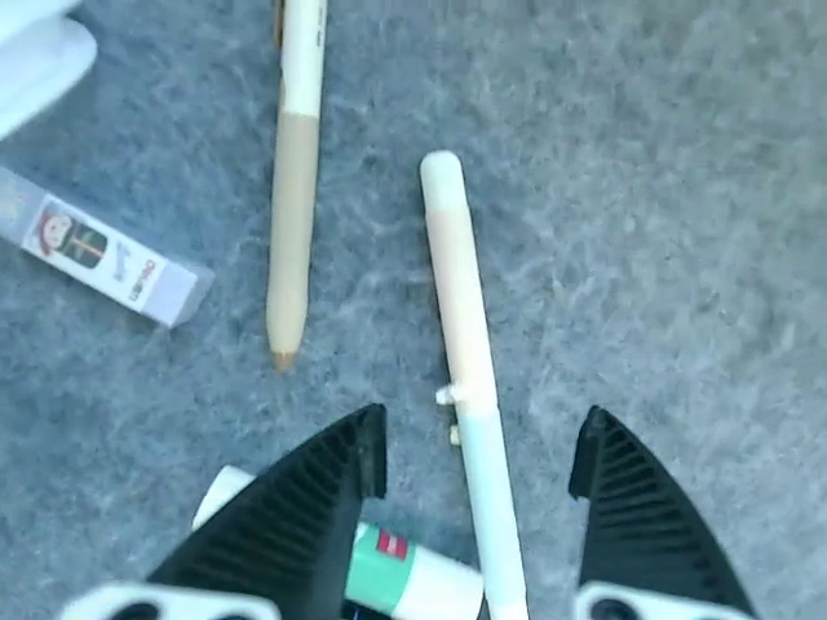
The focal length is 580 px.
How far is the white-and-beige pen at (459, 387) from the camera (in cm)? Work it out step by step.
Real span ≈ 1.6 cm
Edge pixels: (437, 391), (495, 383)
Span in the image = sqrt((495 - 437)^2 + (391 - 383)^2) = 59 px
Distance from the camera = focal length * real span / span in the image = 580 * 1.6 / 59 = 15.7 cm
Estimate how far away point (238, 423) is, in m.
0.17
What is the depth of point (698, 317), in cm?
17.0
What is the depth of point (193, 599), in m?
0.07
